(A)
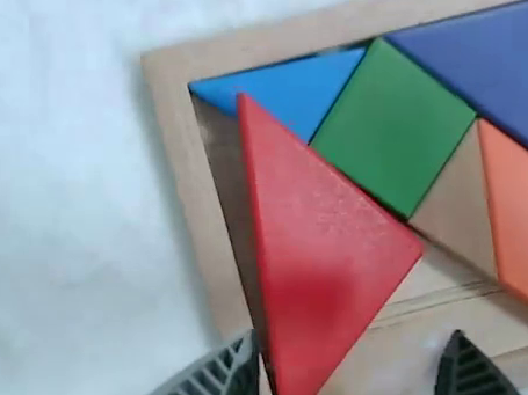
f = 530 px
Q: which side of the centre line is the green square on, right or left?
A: right
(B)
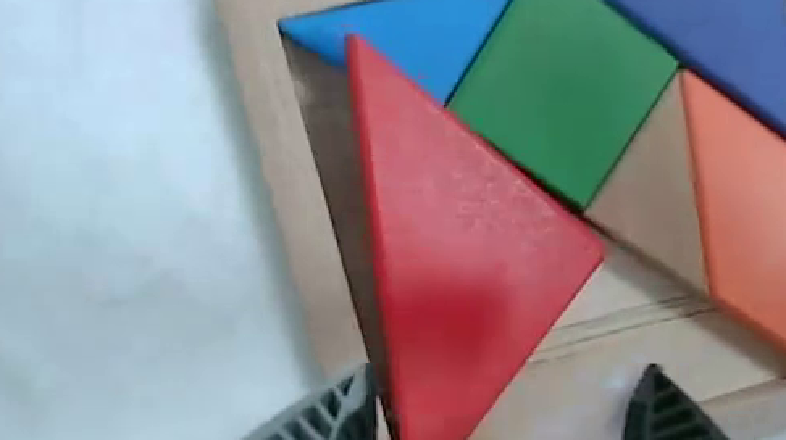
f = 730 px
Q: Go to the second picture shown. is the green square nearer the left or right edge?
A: right
